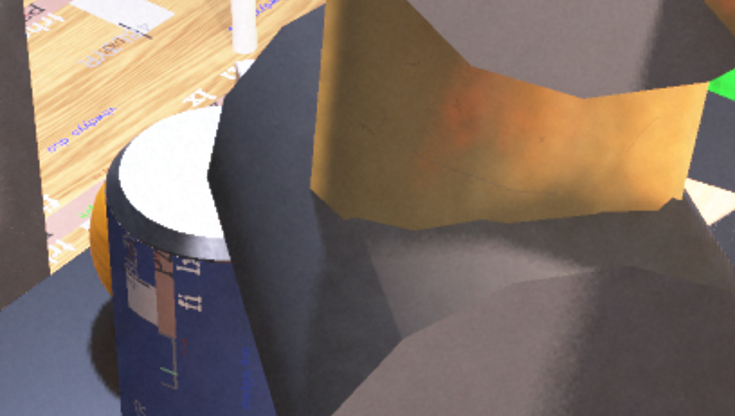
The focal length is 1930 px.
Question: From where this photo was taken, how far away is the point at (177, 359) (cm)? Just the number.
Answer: 50.6

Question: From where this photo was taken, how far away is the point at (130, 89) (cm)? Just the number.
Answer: 219.1

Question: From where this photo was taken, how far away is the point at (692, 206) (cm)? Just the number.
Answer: 38.3

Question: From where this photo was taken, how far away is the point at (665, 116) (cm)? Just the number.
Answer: 34.2

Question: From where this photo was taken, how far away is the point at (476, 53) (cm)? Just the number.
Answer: 29.9

